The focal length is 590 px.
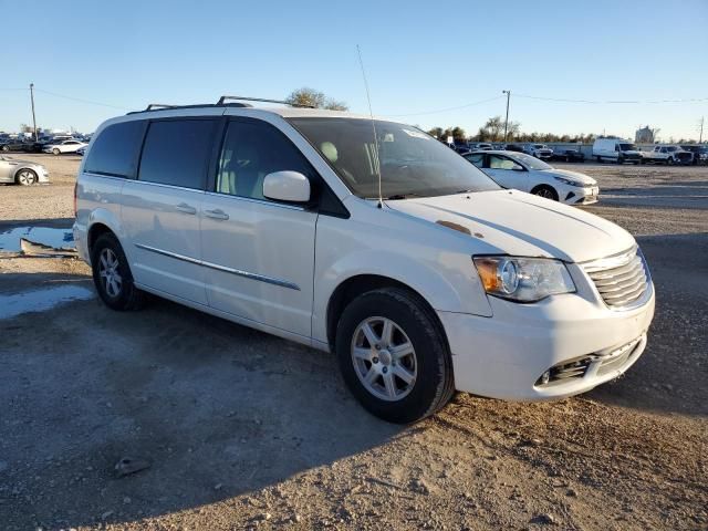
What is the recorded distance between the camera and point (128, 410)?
371 centimetres

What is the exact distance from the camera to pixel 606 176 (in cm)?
3247

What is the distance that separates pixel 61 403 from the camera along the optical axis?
382 centimetres

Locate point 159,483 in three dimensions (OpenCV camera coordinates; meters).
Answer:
(-0.98, 1.10, 2.96)

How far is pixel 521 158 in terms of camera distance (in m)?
15.3

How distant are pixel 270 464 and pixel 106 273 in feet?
11.5

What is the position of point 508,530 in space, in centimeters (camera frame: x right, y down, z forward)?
(68, 117, 259)

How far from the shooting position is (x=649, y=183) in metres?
27.0

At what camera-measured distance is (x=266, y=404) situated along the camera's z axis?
12.5 ft

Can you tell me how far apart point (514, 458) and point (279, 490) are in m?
1.27

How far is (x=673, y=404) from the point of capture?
3801mm

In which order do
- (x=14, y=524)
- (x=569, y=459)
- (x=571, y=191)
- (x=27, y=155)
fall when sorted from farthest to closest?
(x=27, y=155), (x=571, y=191), (x=569, y=459), (x=14, y=524)

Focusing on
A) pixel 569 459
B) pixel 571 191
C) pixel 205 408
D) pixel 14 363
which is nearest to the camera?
pixel 569 459

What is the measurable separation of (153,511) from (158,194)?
114 inches

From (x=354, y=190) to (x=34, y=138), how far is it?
79.5 m

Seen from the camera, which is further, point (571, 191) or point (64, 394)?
point (571, 191)

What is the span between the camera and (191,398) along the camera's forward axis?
3.89 m

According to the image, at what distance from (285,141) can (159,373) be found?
1.92 m

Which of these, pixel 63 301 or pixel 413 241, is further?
pixel 63 301

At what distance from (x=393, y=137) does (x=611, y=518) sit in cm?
299

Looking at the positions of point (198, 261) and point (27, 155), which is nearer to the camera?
point (198, 261)

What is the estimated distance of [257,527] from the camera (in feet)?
8.67

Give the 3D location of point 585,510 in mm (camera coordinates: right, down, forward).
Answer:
(1073, 1134, 2717)
